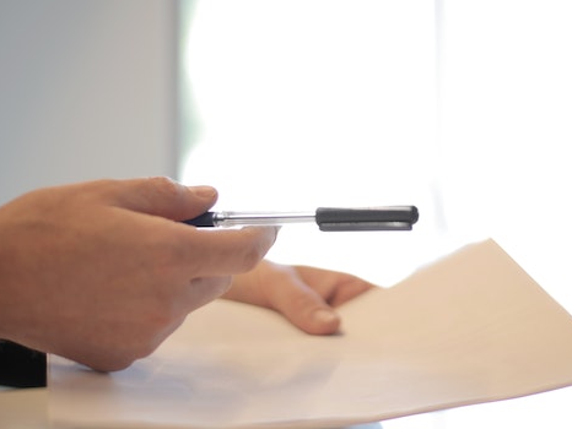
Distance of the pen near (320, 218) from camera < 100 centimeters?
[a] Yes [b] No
a
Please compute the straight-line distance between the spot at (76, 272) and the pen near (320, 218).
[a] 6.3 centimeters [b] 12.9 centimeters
b
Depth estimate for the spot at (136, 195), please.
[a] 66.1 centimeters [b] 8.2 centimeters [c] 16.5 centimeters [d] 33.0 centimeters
a
